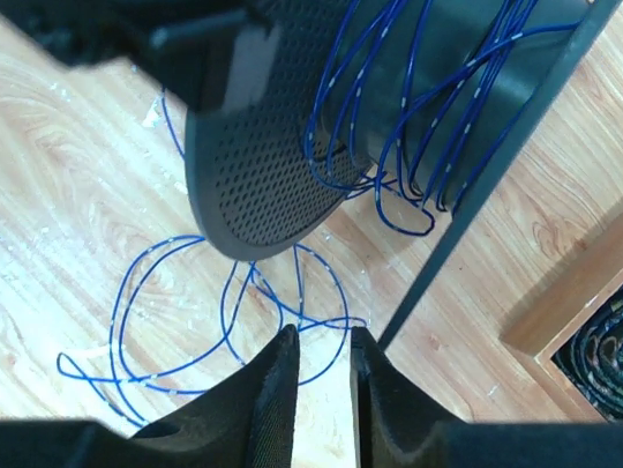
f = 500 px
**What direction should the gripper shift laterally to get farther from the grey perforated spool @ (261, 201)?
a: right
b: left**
a

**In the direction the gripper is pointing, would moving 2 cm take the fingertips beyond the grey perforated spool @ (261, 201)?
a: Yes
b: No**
b

